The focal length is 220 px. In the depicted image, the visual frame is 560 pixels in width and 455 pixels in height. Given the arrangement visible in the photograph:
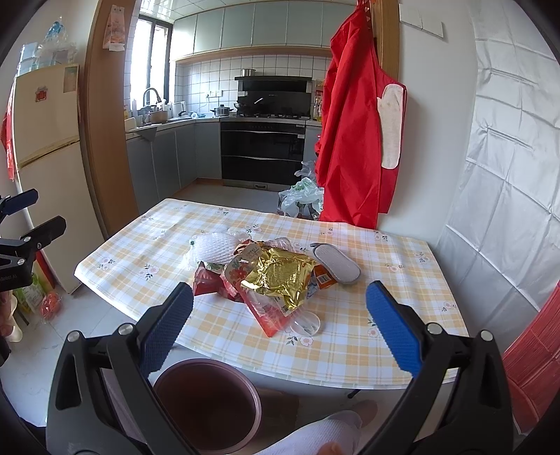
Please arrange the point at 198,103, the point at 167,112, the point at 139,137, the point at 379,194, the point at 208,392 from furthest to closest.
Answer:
1. the point at 198,103
2. the point at 167,112
3. the point at 139,137
4. the point at 379,194
5. the point at 208,392

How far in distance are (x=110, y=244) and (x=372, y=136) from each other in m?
0.991

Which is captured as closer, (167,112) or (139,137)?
(139,137)

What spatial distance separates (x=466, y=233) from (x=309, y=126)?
1696mm

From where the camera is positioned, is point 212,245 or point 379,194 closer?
point 212,245

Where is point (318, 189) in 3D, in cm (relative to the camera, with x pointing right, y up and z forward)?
(25.8, 23.9, 145.9)

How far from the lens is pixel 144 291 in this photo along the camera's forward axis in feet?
1.537

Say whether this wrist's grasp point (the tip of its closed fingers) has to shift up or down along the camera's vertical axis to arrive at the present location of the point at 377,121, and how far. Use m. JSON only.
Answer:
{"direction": "up", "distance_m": 0.365}

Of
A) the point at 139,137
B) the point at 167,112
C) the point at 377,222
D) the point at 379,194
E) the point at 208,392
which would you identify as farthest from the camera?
the point at 167,112

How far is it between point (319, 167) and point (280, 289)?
500 millimetres

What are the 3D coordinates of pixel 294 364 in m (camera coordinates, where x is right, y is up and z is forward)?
(0.026, -0.272, 0.353)

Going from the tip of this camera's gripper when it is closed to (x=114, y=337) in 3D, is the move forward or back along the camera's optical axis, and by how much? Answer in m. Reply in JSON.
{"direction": "back", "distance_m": 0.074}

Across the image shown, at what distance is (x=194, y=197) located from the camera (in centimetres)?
209.1

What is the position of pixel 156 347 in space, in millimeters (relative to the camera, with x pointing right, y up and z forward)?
(-52, -51, 68)

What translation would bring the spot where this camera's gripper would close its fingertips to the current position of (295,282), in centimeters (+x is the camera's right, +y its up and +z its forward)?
(2.5, -7.1, 25.4)

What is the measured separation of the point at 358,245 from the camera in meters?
0.714

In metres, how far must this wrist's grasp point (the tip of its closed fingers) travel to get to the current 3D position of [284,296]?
0.255

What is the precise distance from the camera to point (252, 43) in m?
1.747

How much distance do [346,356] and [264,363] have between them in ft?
0.545

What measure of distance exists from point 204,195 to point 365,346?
2.077 m

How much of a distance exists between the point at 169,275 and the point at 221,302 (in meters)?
0.184

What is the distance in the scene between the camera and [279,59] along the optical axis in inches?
81.20

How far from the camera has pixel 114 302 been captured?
414 mm

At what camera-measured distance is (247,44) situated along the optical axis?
5.760 feet

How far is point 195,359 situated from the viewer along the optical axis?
42.7cm

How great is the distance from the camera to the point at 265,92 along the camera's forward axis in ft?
7.247

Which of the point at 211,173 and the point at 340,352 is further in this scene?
the point at 211,173
